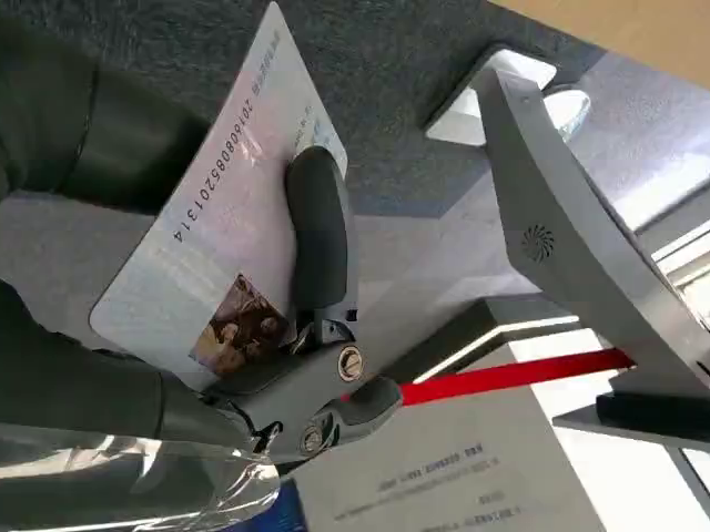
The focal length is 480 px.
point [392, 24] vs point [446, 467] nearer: Point [392, 24]
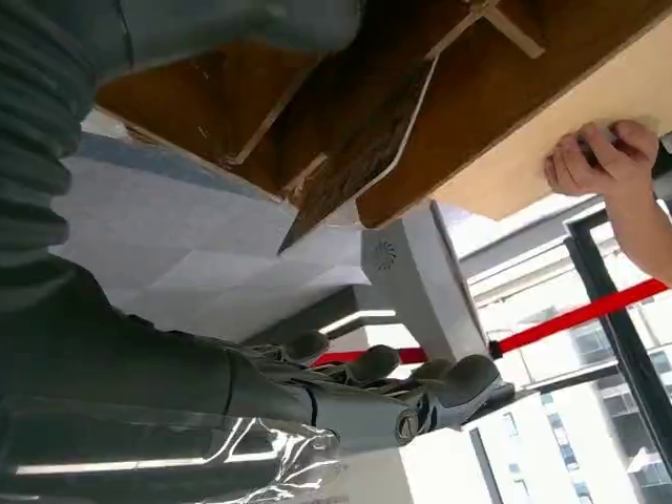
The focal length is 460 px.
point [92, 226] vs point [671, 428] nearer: Point [92, 226]
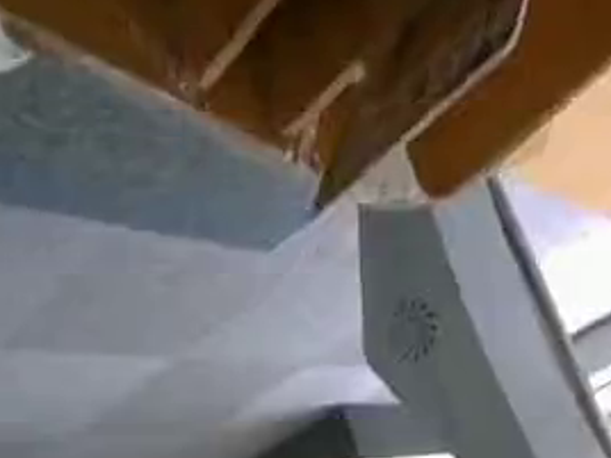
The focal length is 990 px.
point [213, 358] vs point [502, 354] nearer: Point [502, 354]
